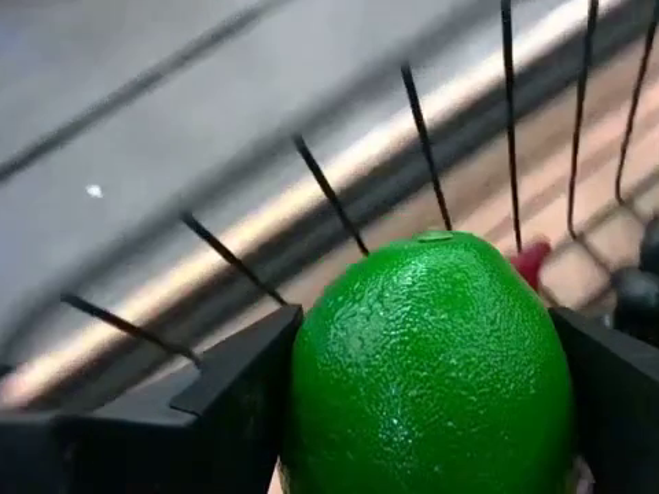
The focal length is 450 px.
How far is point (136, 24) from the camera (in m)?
1.68
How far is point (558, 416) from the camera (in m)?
0.08
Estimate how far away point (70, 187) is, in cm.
145.5
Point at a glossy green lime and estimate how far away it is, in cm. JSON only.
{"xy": [431, 397], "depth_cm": 7.5}
